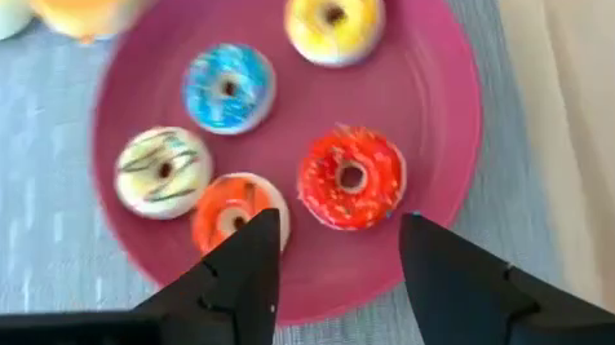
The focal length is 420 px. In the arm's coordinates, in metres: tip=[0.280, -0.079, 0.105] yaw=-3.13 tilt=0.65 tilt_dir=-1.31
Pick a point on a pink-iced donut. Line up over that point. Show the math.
Pink-iced donut: pixel (238, 211)
Spot straight below the gripper: (365, 249)
Error right in the picture ≈ -0.061 m
Error up in the picture ≈ 0.019 m
Picture right, in the arm's axes = (cos(yaw), sin(yaw)) = (cos(-3.13), sin(-3.13)) = (-1.000, -0.012)
Picture up, in the arm's axes = (-sin(yaw), cos(yaw)) = (0.012, -1.000)
Move = error right × picture right + error up × picture up = -0.061 × (-1.000, -0.012) + 0.019 × (0.012, -1.000) = (0.061, -0.018) m
New position = tip + move = (0.280, -0.079) + (0.061, -0.018) = (0.341, -0.097) m
Length of the move = √(0.061² + (-0.018)²) = 0.064 m
Lined up before moving (within 0.02 m)? 0.064 ≥ 0.02, so no
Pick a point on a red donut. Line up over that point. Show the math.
Red donut: pixel (352, 178)
Spot straight below the gripper: (365, 249)
Error right in the picture ≈ -0.005 m
Error up in the picture ≈ 0.034 m
Picture right, in the arm's axes = (cos(yaw), sin(yaw)) = (cos(-3.13), sin(-3.13)) = (-1.000, -0.012)
Picture up, in the arm's axes = (-sin(yaw), cos(yaw)) = (0.012, -1.000)
Move = error right × picture right + error up × picture up = -0.005 × (-1.000, -0.012) + 0.034 × (0.012, -1.000) = (0.005, -0.034) m
New position = tip + move = (0.280, -0.079) + (0.005, -0.034) = (0.285, -0.113) m
Length of the move = √(0.005² + (-0.034)²) = 0.034 m
Lined up before moving (within 0.02 m)? 0.034 ≥ 0.02, so no
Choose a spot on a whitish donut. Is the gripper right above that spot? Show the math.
Whitish donut: pixel (163, 172)
Spot straight below the gripper: (365, 249)
Error right in the picture ≈ -0.104 m
Error up in the picture ≈ 0.041 m
Picture right, in the arm's axes = (cos(yaw), sin(yaw)) = (cos(-3.13), sin(-3.13)) = (-1.000, -0.012)
Picture up, in the arm's axes = (-sin(yaw), cos(yaw)) = (0.012, -1.000)
Move = error right × picture right + error up × picture up = -0.104 × (-1.000, -0.012) + 0.041 × (0.012, -1.000) = (0.104, -0.040) m
New position = tip + move = (0.280, -0.079) + (0.104, -0.040) = (0.384, -0.119) m
Length of the move = √(0.104² + (-0.040)²) = 0.111 m
Lined up (within 0.02 m)? 0.111 ≥ 0.02, so no
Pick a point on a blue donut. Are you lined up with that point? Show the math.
Blue donut: pixel (225, 88)
Spot straight below the gripper: (365, 249)
Error right in the picture ≈ -0.070 m
Error up in the picture ≈ 0.084 m
Picture right, in the arm's axes = (cos(yaw), sin(yaw)) = (cos(-3.13), sin(-3.13)) = (-1.000, -0.012)
Picture up, in the arm's axes = (-sin(yaw), cos(yaw)) = (0.012, -1.000)
Move = error right × picture right + error up × picture up = -0.070 × (-1.000, -0.012) + 0.084 × (0.012, -1.000) = (0.071, -0.083) m
New position = tip + move = (0.280, -0.079) + (0.071, -0.083) = (0.351, -0.162) m
Length of the move = √(0.071² + (-0.083)²) = 0.109 m
Lined up (within 0.02 m)? 0.109 ≥ 0.02, so no
